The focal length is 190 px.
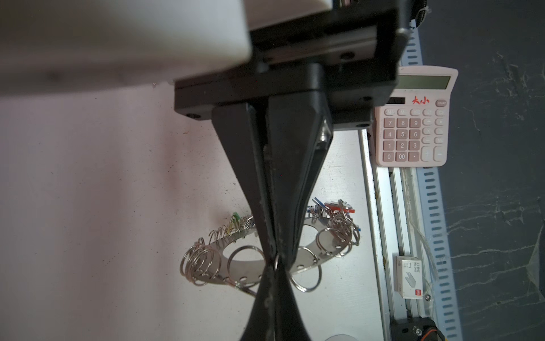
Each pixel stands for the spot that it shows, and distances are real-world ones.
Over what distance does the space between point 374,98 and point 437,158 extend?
0.317 meters

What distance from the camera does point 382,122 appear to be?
311mm

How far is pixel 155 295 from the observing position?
0.990 ft

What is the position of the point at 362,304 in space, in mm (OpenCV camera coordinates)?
(147, 212, 315)

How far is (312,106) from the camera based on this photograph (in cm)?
7.3

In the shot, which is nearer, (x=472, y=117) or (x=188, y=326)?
(x=188, y=326)

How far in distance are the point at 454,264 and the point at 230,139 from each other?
439 mm

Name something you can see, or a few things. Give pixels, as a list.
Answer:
- red tag (348, 211)

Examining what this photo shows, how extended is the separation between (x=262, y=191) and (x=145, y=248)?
0.316 meters

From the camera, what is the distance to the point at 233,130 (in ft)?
0.276

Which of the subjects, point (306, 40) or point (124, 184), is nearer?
point (306, 40)

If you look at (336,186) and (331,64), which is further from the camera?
(336,186)

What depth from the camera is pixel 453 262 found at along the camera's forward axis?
1.065ft

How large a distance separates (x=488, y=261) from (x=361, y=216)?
0.755ft

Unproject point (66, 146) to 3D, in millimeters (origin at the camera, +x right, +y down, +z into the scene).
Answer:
(-339, -32, 311)

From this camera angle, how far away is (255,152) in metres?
0.084

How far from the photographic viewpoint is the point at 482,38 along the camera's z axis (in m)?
0.354

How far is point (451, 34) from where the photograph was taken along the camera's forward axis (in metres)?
0.352
